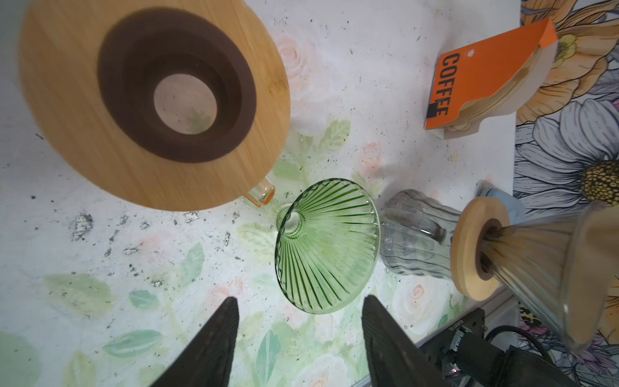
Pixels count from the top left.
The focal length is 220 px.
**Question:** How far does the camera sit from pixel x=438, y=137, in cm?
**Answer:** Pixel x=438, y=137 sits about 35.2 cm away.

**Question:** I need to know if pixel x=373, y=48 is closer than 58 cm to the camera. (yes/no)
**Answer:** yes

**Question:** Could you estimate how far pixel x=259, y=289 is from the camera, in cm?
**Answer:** Approximately 22.2 cm.

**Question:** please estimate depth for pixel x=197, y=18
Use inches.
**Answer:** Pixel x=197, y=18 sits about 3.7 in away.

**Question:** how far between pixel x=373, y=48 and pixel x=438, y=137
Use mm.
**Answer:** About 175 mm, straight-line.

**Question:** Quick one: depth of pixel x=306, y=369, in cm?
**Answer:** 25.5 cm, roughly.

